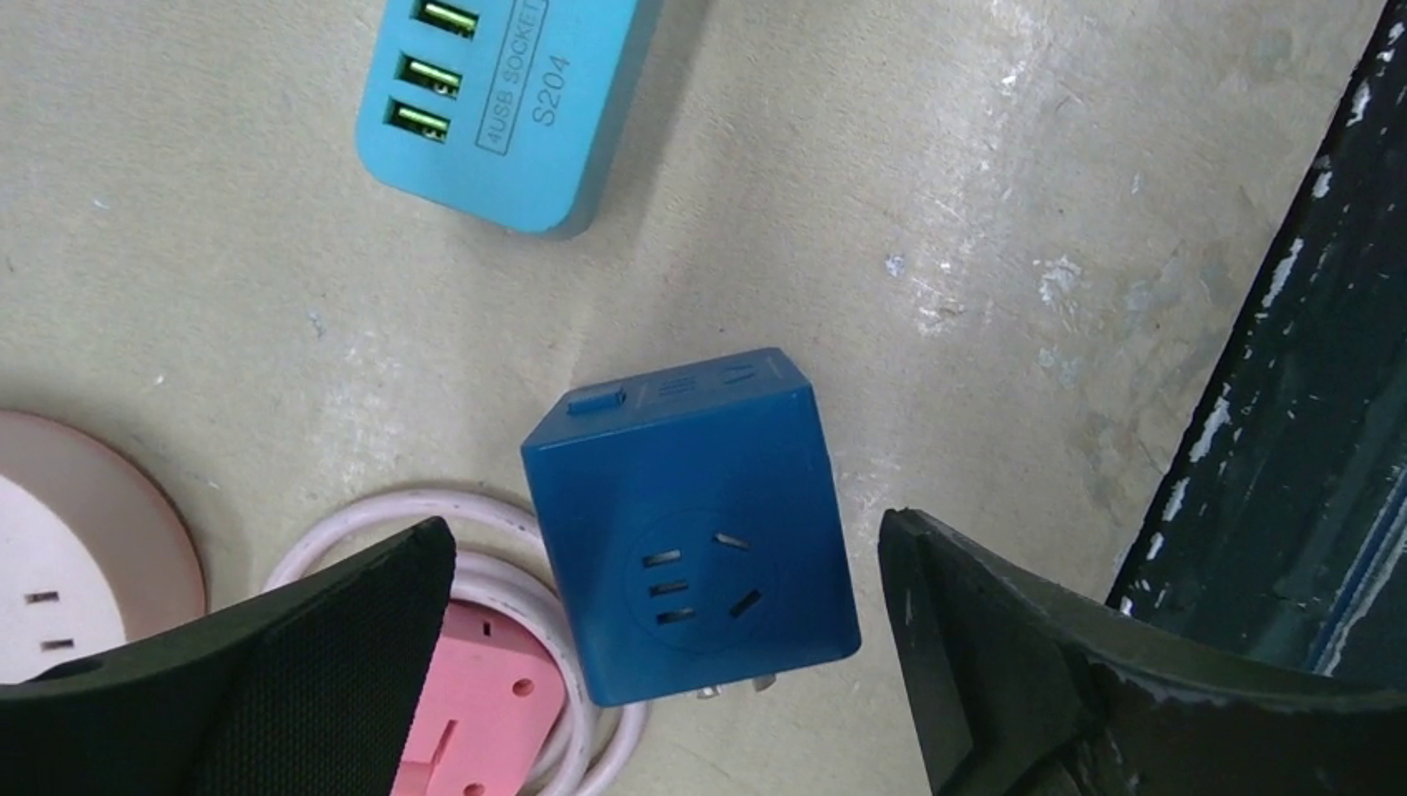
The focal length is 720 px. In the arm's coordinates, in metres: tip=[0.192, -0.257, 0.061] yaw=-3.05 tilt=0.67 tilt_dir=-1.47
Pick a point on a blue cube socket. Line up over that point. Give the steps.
Blue cube socket: pixel (676, 463)
Spot straight below the gripper: (676, 521)
Offset right in the image: about 0.000 m
Offset up in the image: about 0.015 m
Image right, in the arm's axes = (cos(yaw), sin(yaw)) = (cos(-3.05), sin(-3.05)) = (-0.996, -0.091)
Image up, in the arm's axes = (-sin(yaw), cos(yaw)) = (0.091, -0.996)
Move = offset right * image right + offset up * image up = 0.000 * (-0.996, -0.091) + 0.015 * (0.091, -0.996) = (0.001, -0.015) m
New position = tip + move = (0.192, -0.257) + (0.001, -0.015) = (0.193, -0.272) m
Distance to move = sqrt(0.001^2 + (-0.015)^2) = 0.015 m
Lined up to begin with (within 0.02 m)? 0.015 < 0.02, so yes
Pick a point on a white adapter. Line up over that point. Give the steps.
White adapter: pixel (100, 564)
Spot straight below the gripper: (676, 521)
Offset right in the image: about -0.140 m
Offset up in the image: about -0.019 m
Image right, in the arm's axes = (cos(yaw), sin(yaw)) = (cos(-3.05), sin(-3.05)) = (-0.996, -0.091)
Image up, in the arm's axes = (-sin(yaw), cos(yaw)) = (0.091, -0.996)
Move = offset right * image right + offset up * image up = -0.140 * (-0.996, -0.091) + (-0.019) * (0.091, -0.996) = (0.138, 0.032) m
New position = tip + move = (0.192, -0.257) + (0.138, 0.032) = (0.330, -0.225) m
Distance to move = sqrt(0.138^2 + 0.032^2) = 0.142 m
Lined up to begin with (within 0.02 m)? 0.142 >= 0.02, so no
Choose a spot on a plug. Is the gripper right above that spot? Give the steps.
Plug: pixel (495, 689)
Spot straight below the gripper: (676, 521)
Offset right in the image: about -0.050 m
Offset up in the image: about -0.058 m
Image right, in the arm's axes = (cos(yaw), sin(yaw)) = (cos(-3.05), sin(-3.05)) = (-0.996, -0.091)
Image up, in the arm's axes = (-sin(yaw), cos(yaw)) = (0.091, -0.996)
Move = offset right * image right + offset up * image up = -0.050 * (-0.996, -0.091) + (-0.058) * (0.091, -0.996) = (0.045, 0.062) m
New position = tip + move = (0.192, -0.257) + (0.045, 0.062) = (0.237, -0.195) m
Distance to move = sqrt(0.045^2 + 0.062^2) = 0.077 m
Lined up (within 0.02 m)? 0.077 >= 0.02, so no
